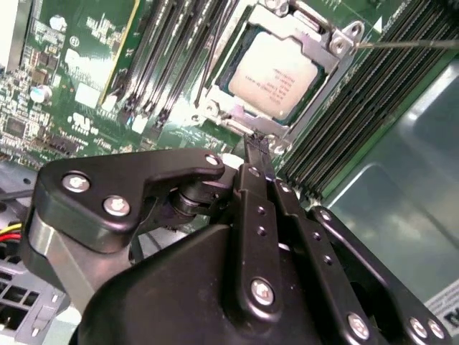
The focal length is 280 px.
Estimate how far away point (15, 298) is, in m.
0.195
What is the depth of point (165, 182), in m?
0.095
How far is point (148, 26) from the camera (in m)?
0.157
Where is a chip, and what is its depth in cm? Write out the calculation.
Location: (273, 77)
Edges: (254, 107), (295, 42)
Span in the image = sqrt((295 - 254)^2 + (107 - 42)^2) = 77 px
Physical span: about 4.3 cm
Depth = focal length * physical span / span in the image = 280 * 4.3 / 77 = 15.6 cm
